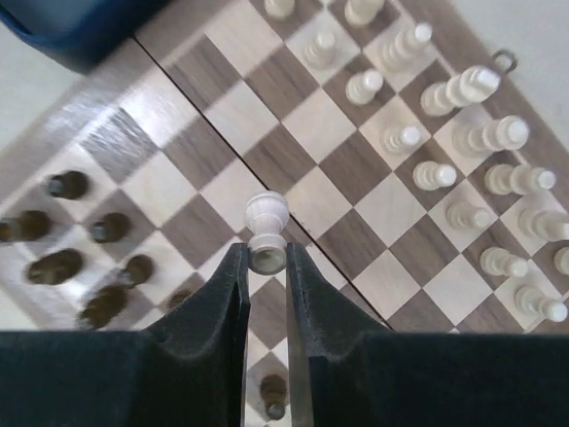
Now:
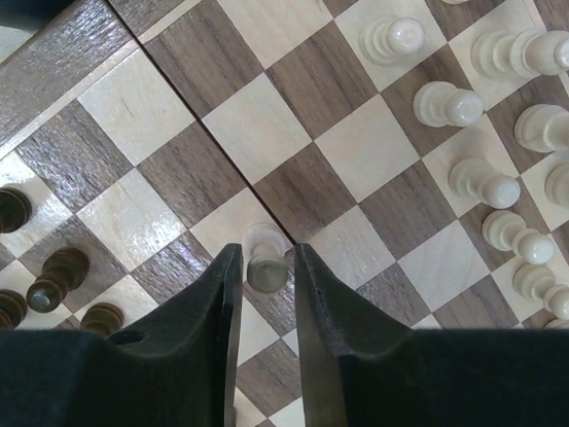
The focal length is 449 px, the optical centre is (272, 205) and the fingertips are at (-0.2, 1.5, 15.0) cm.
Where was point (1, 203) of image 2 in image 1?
[69, 181]
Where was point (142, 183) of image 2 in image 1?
[165, 160]
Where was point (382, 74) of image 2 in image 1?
[321, 75]
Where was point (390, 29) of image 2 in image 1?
[320, 45]
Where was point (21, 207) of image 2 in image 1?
[82, 183]
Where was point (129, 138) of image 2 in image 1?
[156, 130]
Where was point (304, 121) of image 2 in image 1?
[272, 110]
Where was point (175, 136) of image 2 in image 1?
[187, 126]
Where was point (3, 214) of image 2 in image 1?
[70, 190]
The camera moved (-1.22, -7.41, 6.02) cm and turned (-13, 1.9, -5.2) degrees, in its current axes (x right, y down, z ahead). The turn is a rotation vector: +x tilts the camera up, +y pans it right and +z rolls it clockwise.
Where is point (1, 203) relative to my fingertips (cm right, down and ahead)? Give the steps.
Same point in image 1: (69, 181)
Lens distortion: small
Corrected for the turn = (69, 181) rotated by (13, -1.9, 5.2) degrees = (49, 54)
Disparity in y = 54 - 203 = -149 px
Pixels from centre = 54 - 205 = -151 px
Depth = (focal length · move down - pixels from centre · move ahead) / disparity = (449 · (-7.41) - (-151) · 6.02) / (-149) = (-3327.09 - (-909.02)) / (-149) = -2418.07 / (-149) = 16.2 cm
Right of the camera = (x - centre x) · depth / focal length = (1 - 272) · 16.2 / 449 = -9.8 cm
Down from the camera = (y - centre y) · depth / focal length = (203 - 205) · 16.2 / 449 = -0.1 cm
From the fingertips = (right, down, depth) - fingertips = (-9.8, -0.1, 16.2) - (-0.2, 1.5, 15.0) = (-9.6, -1.6, 1.2) cm
Would closing now pinch that exact spot? no
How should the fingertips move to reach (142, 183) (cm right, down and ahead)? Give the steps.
Same point in image 1: (165, 160)
Lens distortion: small
Corrected for the turn = (165, 160) rotated by (13, -1.9, 5.2) degrees = (153, 41)
Disparity in y = 41 - 183 = -142 px
Pixels from centre = 41 - 205 = -164 px
Depth = (focal length · move down - pixels from centre · move ahead) / disparity = (449 · (-7.41) - (-164) · 6.02) / (-142) = (-3327.09 - (-987.28)) / (-142) = -2339.81 / (-142) = 16.5 cm
Right of the camera = (x - centre x) · depth / focal length = (142 - 272) · 16.5 / 449 = -4.8 cm
Down from the camera = (y - centre y) · depth / focal length = (183 - 205) · 16.5 / 449 = -0.8 cm
From the fingertips = (right, down, depth) - fingertips = (-4.8, -0.8, 16.5) - (-0.2, 1.5, 15.0) = (-4.6, -2.3, 1.5) cm
Would closing now pinch that exact spot? no
